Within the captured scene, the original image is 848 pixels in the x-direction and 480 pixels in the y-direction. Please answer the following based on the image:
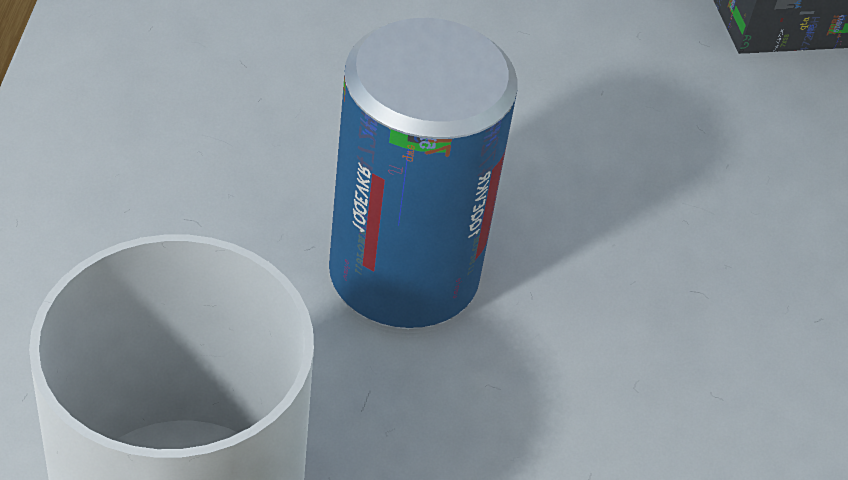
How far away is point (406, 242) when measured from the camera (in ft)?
1.960

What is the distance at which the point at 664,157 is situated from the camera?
0.729 m

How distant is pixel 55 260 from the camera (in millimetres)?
650

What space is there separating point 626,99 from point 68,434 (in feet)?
1.239

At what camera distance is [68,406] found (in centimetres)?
54.1

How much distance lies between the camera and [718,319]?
665mm

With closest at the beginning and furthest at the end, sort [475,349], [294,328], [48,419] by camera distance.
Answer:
[48,419] < [294,328] < [475,349]

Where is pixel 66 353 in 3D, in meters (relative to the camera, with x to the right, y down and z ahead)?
(-0.123, 0.039, 0.522)

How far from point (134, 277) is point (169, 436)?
9.2 centimetres

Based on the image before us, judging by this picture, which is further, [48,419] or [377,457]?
[377,457]

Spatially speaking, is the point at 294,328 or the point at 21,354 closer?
the point at 294,328

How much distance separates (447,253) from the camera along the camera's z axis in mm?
606

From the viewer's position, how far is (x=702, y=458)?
615 millimetres

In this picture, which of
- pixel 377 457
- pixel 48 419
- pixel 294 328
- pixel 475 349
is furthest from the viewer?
pixel 475 349

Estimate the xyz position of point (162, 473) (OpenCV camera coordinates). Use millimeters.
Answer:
(-80, 72, 466)

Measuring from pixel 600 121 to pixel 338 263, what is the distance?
6.92 inches

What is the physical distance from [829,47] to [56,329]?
46.1 centimetres

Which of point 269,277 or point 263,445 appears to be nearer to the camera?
point 263,445

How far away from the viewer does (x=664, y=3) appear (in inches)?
31.77

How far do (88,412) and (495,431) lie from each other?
163 mm

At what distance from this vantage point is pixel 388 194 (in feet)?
1.905

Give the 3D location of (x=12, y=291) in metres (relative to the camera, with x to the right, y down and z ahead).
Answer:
(-0.173, 0.022, 0.636)

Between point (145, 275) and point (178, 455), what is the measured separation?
0.289 feet
